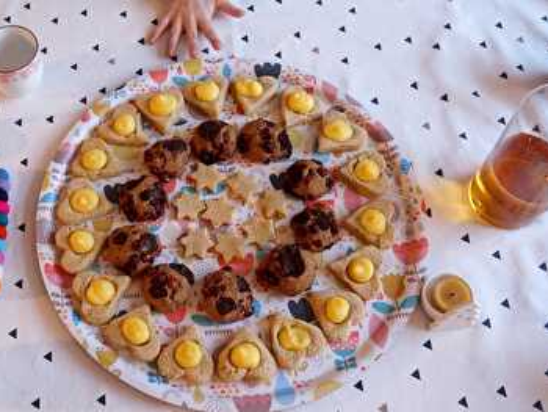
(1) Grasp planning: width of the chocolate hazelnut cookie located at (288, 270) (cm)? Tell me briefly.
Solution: The width of the chocolate hazelnut cookie located at (288, 270) is 6.1 cm.
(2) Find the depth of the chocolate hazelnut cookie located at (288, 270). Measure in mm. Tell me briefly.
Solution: Along the camera's viewing axis, the chocolate hazelnut cookie located at (288, 270) is 877 mm out.
